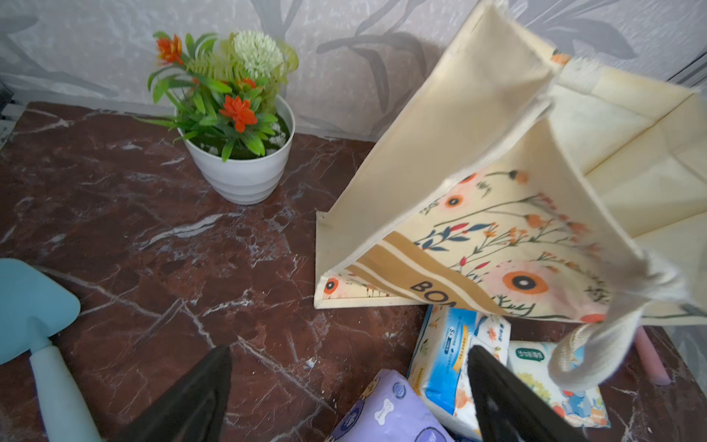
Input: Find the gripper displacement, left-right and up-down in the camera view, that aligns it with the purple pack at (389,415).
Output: right 3.7cm, down 18.9cm
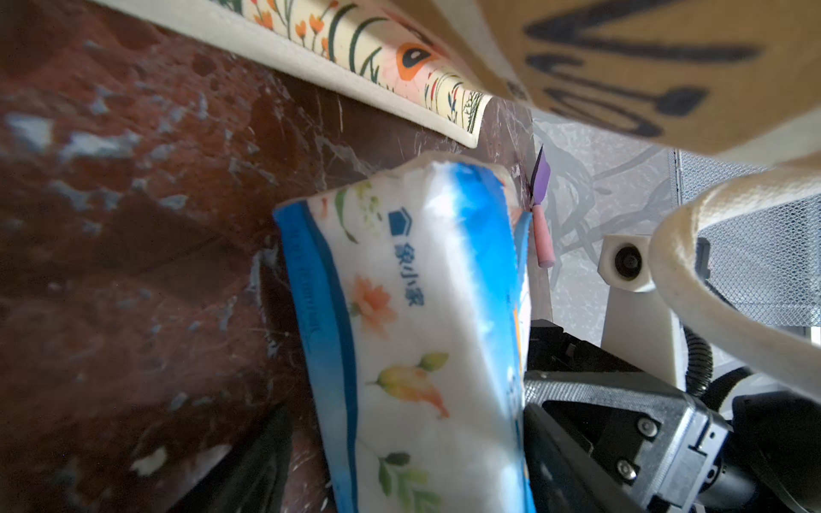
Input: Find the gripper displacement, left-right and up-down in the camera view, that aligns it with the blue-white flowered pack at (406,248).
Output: left 0.1cm, up 5.6cm
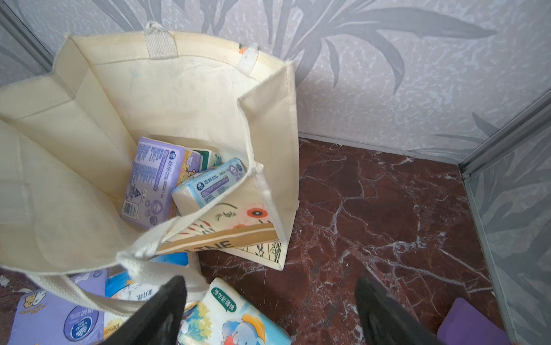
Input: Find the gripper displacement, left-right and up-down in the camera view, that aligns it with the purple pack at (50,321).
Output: left 32.6cm, down 22.3cm
